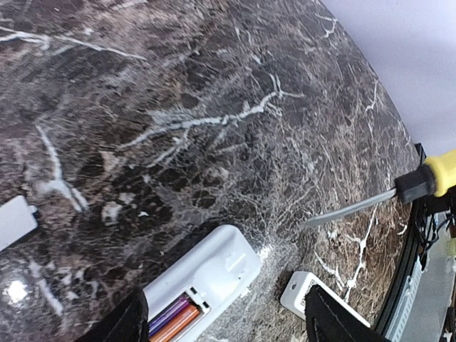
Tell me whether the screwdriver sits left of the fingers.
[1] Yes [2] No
2
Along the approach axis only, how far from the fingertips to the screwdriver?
1.0 cm
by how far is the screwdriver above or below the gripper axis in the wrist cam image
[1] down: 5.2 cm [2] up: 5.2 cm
2
